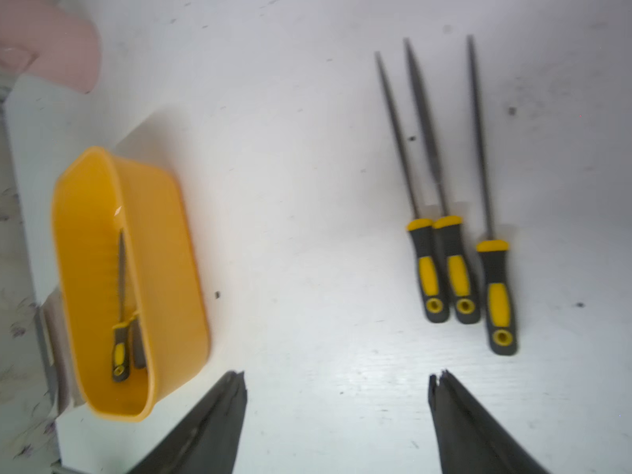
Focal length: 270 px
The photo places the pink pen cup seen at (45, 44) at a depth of 33.9 cm.
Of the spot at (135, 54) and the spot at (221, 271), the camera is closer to the spot at (221, 271).
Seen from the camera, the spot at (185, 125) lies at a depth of 29.2 cm.
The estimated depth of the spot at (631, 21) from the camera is 12.0 cm.
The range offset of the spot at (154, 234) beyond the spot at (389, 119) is 6.8 cm.
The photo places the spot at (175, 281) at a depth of 25.6 cm.
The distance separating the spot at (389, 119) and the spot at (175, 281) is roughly 22.7 cm.
